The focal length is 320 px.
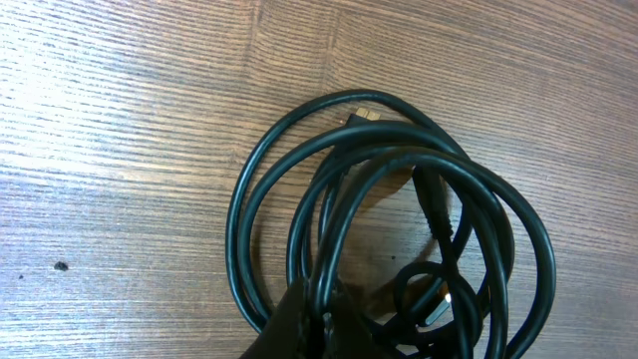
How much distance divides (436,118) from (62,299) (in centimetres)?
19.7

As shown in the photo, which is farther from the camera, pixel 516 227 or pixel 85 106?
pixel 516 227

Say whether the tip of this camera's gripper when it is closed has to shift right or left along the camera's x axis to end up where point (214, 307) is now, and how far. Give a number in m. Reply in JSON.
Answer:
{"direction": "left", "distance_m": 0.050}

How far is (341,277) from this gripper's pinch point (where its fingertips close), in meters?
0.078

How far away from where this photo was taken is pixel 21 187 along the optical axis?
0.129 metres

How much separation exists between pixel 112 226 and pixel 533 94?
0.765 ft

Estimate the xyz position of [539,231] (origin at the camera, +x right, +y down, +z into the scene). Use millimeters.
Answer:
(81, 19, 118)

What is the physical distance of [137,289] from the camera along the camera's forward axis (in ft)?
0.476

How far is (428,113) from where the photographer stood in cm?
17.3

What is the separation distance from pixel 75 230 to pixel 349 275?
5.04 inches

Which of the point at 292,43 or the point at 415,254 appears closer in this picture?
the point at 292,43

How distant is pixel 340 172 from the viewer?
0.140 meters

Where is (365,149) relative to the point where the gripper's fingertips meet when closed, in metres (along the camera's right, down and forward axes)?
(0.021, -0.047, 0.044)

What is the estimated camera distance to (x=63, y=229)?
0.135m

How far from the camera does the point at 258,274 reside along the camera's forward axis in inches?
6.26

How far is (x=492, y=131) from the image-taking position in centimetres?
18.4

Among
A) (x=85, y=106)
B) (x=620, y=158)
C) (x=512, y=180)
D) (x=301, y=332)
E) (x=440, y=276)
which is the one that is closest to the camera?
(x=301, y=332)

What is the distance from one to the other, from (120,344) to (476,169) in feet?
0.556

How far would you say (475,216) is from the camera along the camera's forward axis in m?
0.127

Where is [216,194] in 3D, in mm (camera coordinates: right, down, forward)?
(-47, 7, 149)

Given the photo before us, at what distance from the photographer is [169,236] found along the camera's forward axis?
146mm

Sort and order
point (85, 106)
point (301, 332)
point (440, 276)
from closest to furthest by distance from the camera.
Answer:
point (301, 332) < point (85, 106) < point (440, 276)

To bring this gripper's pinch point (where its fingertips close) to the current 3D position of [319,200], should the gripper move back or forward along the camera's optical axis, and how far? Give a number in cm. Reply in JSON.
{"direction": "forward", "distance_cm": 6.4}

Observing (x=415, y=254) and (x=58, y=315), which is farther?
(x=415, y=254)

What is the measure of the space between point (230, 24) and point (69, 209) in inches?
4.13

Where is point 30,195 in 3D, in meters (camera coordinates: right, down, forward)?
(-0.118, 0.006, 0.130)

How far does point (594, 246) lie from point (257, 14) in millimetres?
255
